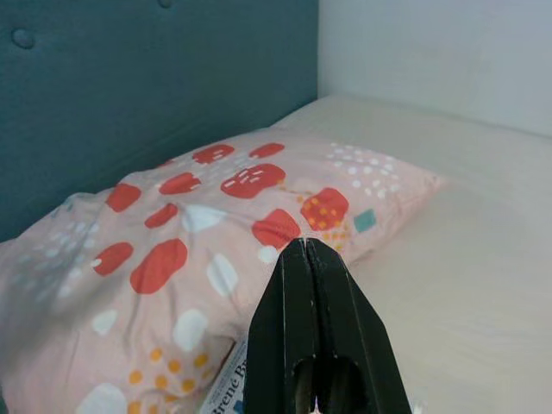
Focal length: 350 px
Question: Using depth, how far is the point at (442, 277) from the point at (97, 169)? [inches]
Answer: 21.9 in

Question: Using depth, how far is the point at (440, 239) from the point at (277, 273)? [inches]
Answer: 20.1 in

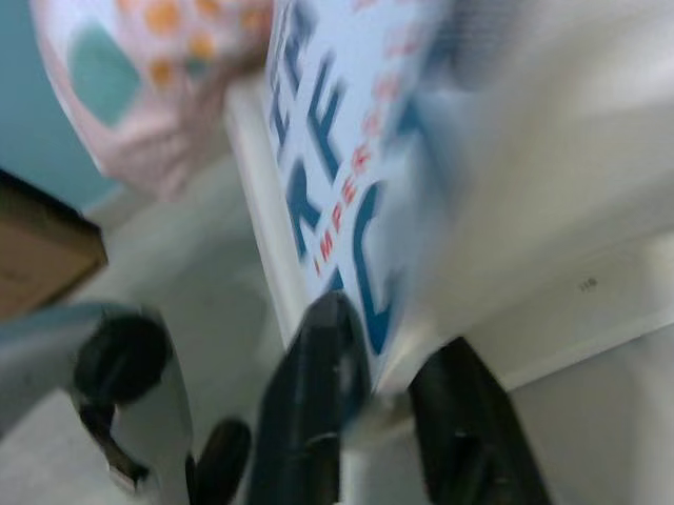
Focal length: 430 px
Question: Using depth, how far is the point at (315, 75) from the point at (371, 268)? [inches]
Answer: 3.2 in

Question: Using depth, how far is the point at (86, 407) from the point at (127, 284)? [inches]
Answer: 18.0 in

